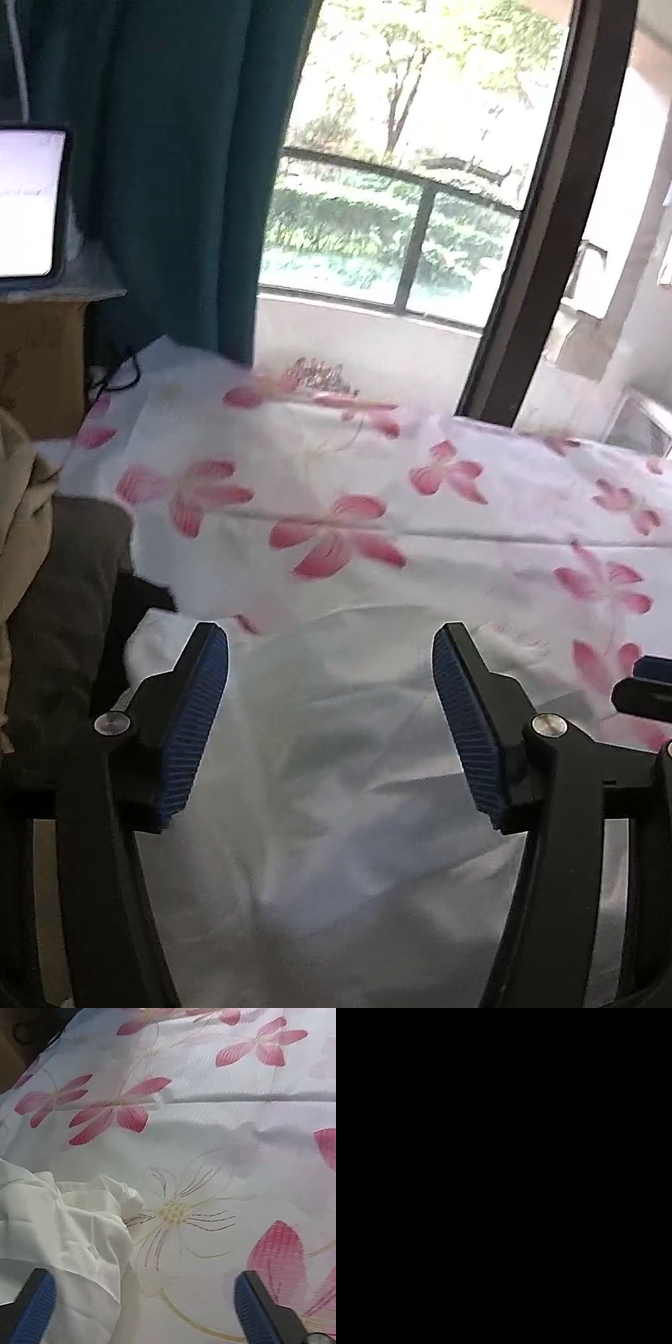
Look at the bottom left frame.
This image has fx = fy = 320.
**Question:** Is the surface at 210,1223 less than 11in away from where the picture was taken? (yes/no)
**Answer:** yes

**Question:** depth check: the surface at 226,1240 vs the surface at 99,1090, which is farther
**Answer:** From the camera's viewpoint, the farther of the surface at 226,1240 and the surface at 99,1090 is the surface at 99,1090.

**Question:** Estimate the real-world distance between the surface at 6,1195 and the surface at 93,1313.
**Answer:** A straight line from the surface at 6,1195 to the surface at 93,1313 would be 3.2in long.

